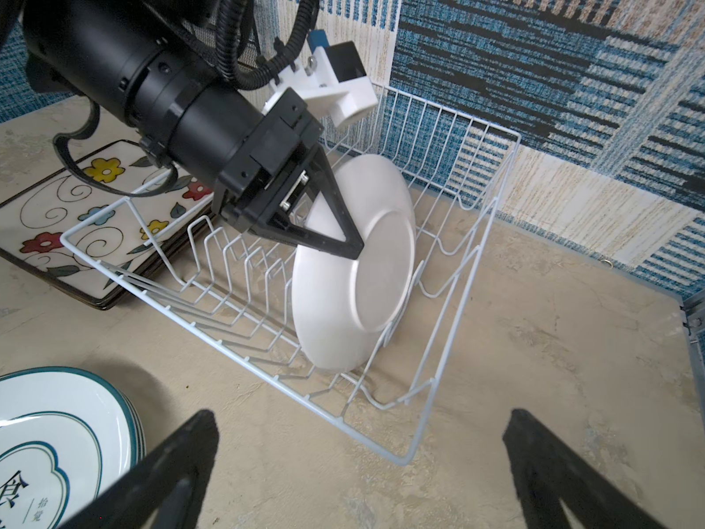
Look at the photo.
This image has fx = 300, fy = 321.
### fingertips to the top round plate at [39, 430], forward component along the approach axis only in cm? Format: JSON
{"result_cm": 10.8}

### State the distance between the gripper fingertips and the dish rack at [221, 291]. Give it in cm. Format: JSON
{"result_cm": 33.5}

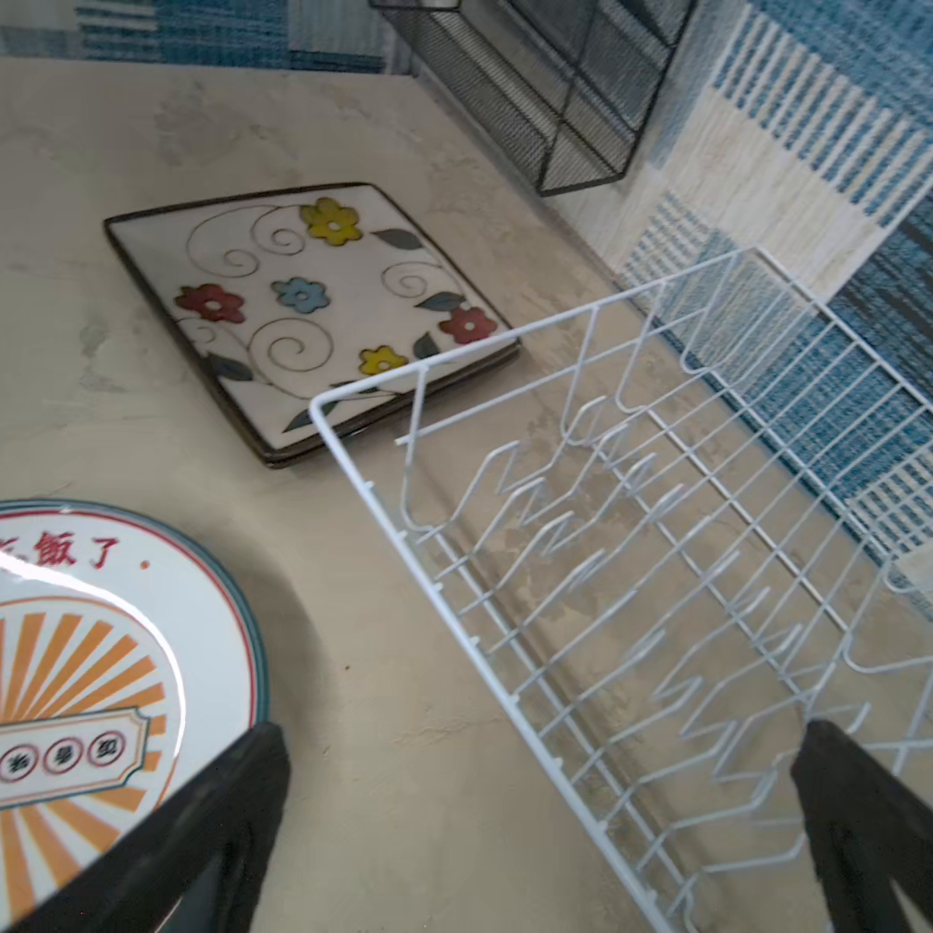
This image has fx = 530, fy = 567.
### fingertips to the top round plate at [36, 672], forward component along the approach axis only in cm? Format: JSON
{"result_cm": 11.0}

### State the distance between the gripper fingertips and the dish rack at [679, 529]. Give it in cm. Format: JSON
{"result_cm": 36.1}

